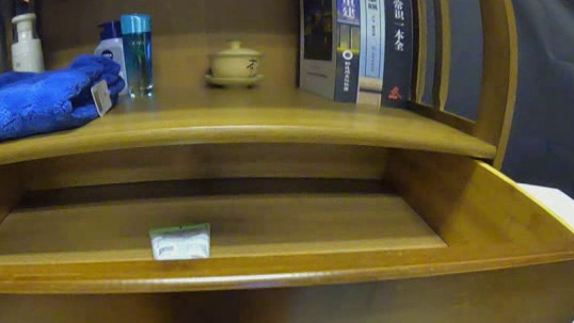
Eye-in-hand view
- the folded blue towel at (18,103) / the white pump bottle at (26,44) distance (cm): 27
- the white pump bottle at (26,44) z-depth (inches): 15
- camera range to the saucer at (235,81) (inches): 20
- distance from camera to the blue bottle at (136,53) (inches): 18
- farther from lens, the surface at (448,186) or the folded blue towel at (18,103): surface at (448,186)
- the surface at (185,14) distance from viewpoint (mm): 535
